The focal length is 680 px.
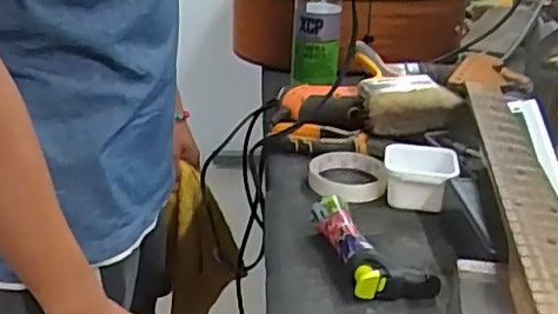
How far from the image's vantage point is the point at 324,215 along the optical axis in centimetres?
61.6

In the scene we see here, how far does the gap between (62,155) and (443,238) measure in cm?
35.9

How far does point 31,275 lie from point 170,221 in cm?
45.6

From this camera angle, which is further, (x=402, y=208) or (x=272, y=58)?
(x=272, y=58)

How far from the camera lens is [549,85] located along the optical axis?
0.77 meters

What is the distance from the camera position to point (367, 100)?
2.608 feet

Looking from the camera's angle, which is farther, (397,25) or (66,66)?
(397,25)

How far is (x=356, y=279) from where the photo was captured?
530mm

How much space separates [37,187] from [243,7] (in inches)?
22.03

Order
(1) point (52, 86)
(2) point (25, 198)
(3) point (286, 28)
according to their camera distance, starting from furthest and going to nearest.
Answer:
(3) point (286, 28)
(1) point (52, 86)
(2) point (25, 198)

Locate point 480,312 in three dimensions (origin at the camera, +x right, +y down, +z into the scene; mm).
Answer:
(136, 105, 455)

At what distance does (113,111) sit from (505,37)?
2.369 feet

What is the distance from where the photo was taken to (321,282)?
57.5cm

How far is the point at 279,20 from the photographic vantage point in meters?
0.99

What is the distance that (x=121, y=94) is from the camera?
63.6cm

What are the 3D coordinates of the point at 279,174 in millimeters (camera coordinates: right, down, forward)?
(1, 21, 786)

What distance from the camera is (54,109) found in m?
0.60

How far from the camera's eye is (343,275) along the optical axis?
0.57 meters

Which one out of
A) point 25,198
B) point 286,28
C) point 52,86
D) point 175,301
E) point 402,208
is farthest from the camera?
point 175,301

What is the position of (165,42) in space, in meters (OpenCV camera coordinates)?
(-0.111, -0.112, 0.663)

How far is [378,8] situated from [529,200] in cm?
53.3

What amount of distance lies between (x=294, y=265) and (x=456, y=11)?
637mm

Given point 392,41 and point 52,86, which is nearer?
point 52,86
